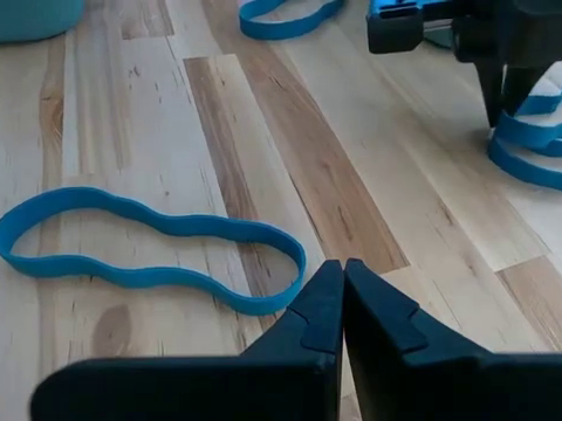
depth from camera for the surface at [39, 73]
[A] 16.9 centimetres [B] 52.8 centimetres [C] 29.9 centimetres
[C] 29.9 centimetres
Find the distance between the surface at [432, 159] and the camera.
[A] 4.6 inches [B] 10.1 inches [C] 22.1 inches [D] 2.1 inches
[B] 10.1 inches
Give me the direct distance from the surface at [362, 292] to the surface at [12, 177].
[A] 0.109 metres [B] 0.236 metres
[B] 0.236 metres
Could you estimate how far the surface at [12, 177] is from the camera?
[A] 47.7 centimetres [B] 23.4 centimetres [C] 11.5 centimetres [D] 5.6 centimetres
[B] 23.4 centimetres
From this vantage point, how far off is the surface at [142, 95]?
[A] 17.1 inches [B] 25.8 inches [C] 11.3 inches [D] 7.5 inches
[C] 11.3 inches
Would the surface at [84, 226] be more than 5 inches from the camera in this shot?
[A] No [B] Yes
[B] Yes
